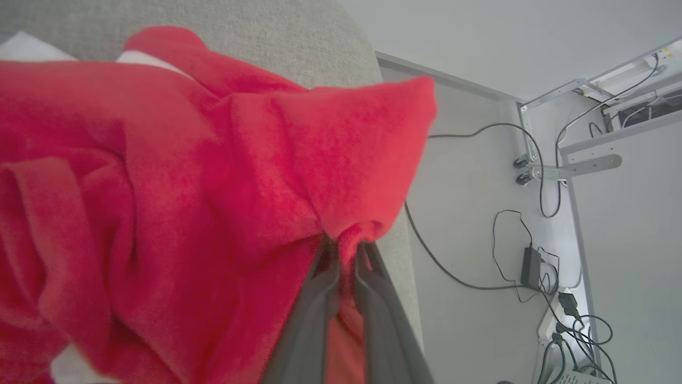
1. How far away from the viewer does the point at <247, 16> sit? I need it in cm. Digits only.
21.8
2. 40 centimetres: is the point at <291, 66> farther than that from the camera? (Y/N)
N
3. The point at <127, 15> and the point at <251, 33>: which of them is farther from the lens?
point at <251, 33>
4. Please verify whether the lens is less than 10 centimetres from the point at <254, 21>. (Y/N)
N
5. Estimate the camera's range to the point at <186, 13>. I need it in cm. Digits only.
19.0
6. Distance, the point at <251, 33> to the point at <291, 66>? I need it in cm. Digits only.
4.2
